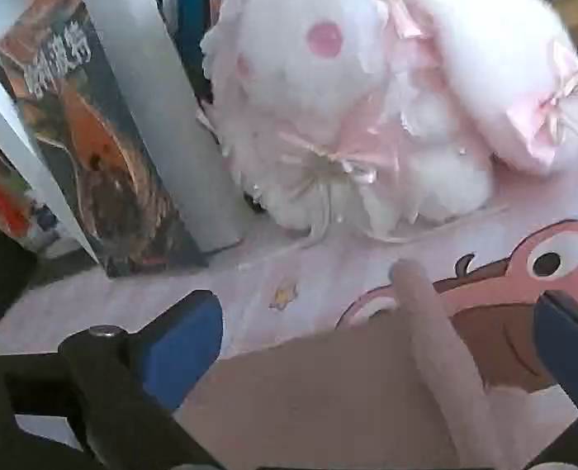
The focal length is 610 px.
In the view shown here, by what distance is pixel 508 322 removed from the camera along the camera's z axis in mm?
248

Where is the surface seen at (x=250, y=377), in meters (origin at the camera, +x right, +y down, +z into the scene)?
(-0.020, 0.072, 0.309)

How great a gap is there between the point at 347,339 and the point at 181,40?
0.311m

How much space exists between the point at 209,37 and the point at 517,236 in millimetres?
195

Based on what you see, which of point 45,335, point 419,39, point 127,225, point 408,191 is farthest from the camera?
point 45,335

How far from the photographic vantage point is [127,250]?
0.500 m

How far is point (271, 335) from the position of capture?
344 millimetres

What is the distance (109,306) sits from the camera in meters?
0.509

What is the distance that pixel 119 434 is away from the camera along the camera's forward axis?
69mm

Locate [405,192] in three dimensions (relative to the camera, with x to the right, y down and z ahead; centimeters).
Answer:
(6.0, -2.2, 31.6)

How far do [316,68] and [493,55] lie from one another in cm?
8.6

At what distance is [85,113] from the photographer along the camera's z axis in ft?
1.435

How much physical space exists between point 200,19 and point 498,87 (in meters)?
0.285

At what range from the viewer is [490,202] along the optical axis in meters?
0.313

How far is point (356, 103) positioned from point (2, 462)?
262 millimetres

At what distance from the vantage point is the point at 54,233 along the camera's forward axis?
764 millimetres

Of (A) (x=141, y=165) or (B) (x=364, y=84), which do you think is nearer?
(B) (x=364, y=84)

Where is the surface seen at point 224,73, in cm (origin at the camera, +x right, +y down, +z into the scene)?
(-3.9, -9.4, 35.4)

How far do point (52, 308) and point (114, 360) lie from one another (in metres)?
0.549

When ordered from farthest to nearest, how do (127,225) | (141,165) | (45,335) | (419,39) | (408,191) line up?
(45,335), (127,225), (141,165), (408,191), (419,39)

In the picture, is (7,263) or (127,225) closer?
(127,225)

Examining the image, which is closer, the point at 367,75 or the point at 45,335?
the point at 367,75

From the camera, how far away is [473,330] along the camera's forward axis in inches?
10.12
